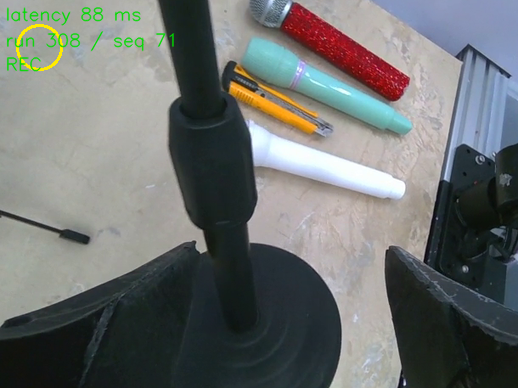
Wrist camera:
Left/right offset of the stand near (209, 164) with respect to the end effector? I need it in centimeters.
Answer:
left: 2.1 cm
